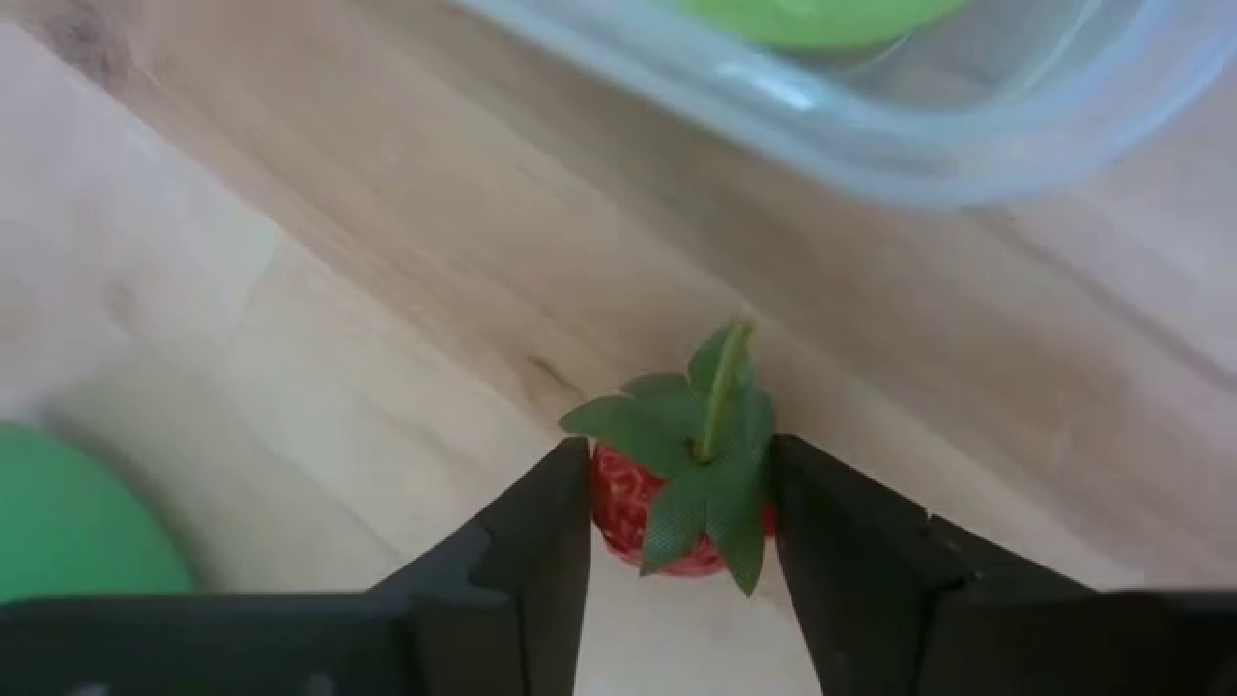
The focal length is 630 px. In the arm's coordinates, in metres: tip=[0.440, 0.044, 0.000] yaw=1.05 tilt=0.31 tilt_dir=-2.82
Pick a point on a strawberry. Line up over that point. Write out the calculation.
Strawberry: pixel (681, 432)
Where the gripper would land: (682, 458)
Offset right in the picture: about 0.001 m
Offset up in the picture: about 0.006 m
Picture right, in the arm's axes = (cos(yaw), sin(yaw)) = (cos(1.05), sin(1.05)) = (0.498, 0.867)
Picture up, in the arm's axes = (-sin(yaw), cos(yaw)) = (-0.867, 0.498)
Move = offset right * picture right + offset up * picture up = 0.001 * (0.498, 0.867) + 0.006 * (-0.867, 0.498) = (-0.005, 0.004) m
New position = tip + move = (0.440, 0.044) + (-0.005, 0.004) = (0.435, 0.048) m
Distance to move = sqrt((-0.005)^2 + 0.004^2) = 0.006 m
Already lined up (within 0.02 m)? 0.006 < 0.02, so yes
